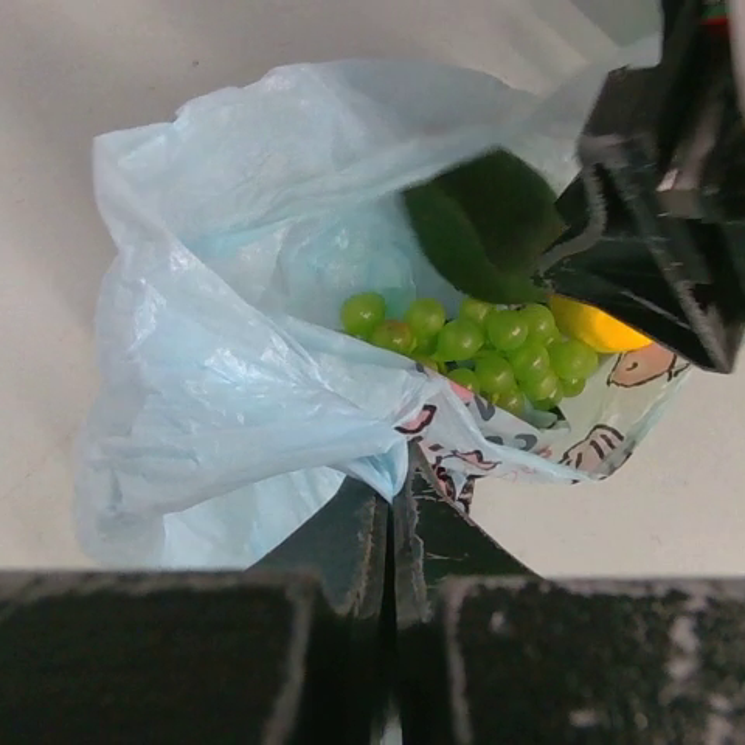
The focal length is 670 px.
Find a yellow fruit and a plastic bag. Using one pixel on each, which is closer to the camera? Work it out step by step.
Yellow fruit: pixel (592, 332), depth ≈ 33.4 cm
Plastic bag: pixel (258, 407), depth ≈ 17.0 cm
Depths: 17.0 < 33.4
Answer: plastic bag
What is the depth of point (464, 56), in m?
0.427
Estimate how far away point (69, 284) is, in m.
0.404
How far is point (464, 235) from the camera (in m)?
0.281
